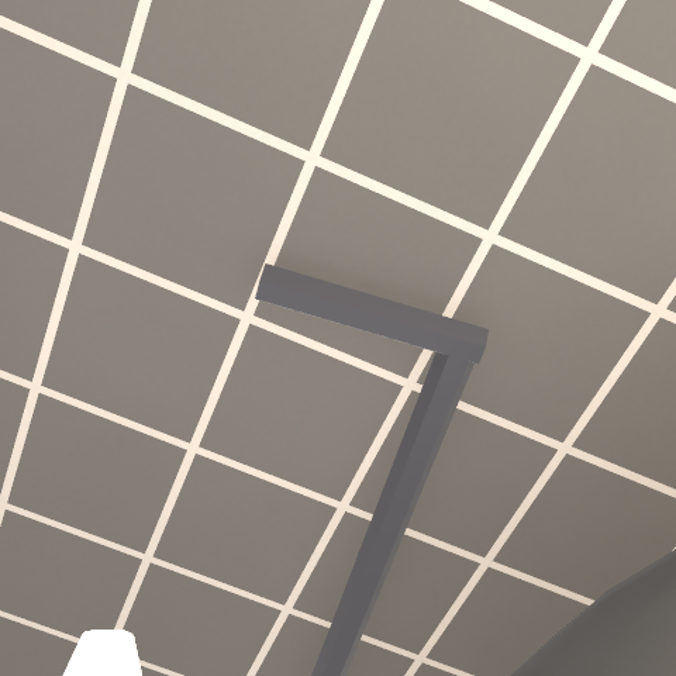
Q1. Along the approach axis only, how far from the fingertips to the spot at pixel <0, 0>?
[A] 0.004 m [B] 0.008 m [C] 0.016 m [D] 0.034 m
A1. [D] 0.034 m

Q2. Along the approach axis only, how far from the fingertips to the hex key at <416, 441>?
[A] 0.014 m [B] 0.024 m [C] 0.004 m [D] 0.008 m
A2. [B] 0.024 m

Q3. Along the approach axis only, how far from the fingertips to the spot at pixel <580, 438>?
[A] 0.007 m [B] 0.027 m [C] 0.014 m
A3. [B] 0.027 m

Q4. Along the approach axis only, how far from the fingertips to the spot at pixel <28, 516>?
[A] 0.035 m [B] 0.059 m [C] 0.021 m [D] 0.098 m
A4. [A] 0.035 m

